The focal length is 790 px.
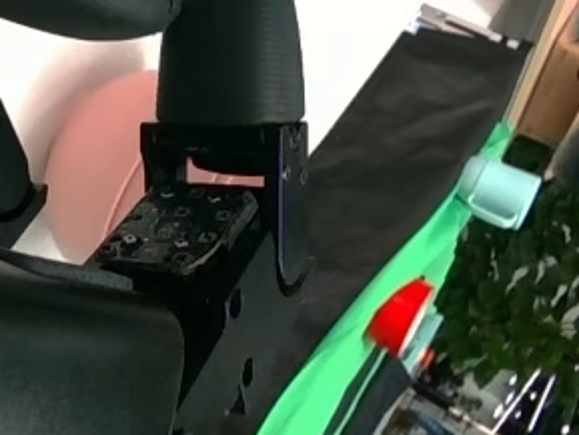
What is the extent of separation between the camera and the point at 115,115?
367 mm

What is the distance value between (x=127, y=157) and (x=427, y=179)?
0.732 metres

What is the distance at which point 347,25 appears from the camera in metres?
0.696

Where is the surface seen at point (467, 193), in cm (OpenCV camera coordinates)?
(23.6, -3.5, 109.6)

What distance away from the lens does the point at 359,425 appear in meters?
1.288

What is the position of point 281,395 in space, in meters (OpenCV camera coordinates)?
(-0.012, 0.197, 0.911)

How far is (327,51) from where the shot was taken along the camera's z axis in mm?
682

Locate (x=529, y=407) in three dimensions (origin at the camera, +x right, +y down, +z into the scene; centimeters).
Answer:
(152.2, 120.4, 540.6)

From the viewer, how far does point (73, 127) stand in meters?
0.373

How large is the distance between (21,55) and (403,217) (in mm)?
747

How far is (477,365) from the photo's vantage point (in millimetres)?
4239

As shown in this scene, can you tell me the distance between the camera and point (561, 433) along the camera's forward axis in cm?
579.9

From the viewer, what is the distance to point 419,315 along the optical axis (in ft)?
3.427

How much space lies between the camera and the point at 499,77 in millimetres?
1089
